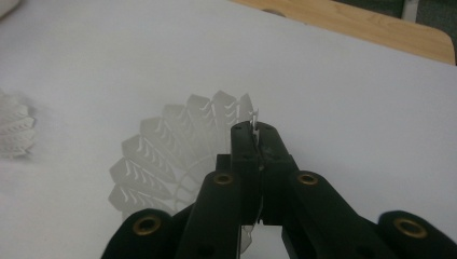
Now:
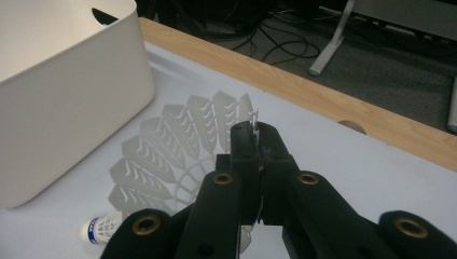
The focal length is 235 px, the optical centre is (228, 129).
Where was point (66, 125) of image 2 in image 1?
out of view
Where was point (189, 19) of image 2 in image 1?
out of view
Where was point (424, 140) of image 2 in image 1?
[348, 21]
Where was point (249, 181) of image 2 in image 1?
on the gripper
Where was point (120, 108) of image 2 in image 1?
out of view
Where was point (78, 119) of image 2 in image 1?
out of view
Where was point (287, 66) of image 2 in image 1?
out of view
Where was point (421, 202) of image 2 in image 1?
[336, 74]
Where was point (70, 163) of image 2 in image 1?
out of view
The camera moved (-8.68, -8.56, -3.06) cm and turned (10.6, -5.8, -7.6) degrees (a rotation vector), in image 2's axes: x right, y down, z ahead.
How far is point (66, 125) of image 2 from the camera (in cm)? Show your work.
Match in image 1: out of view, so can't triangulate
Estimated depth ≈ 25.6 cm
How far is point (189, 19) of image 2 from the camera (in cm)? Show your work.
Match in image 1: out of view, so can't triangulate
Estimated depth ≈ 144.5 cm
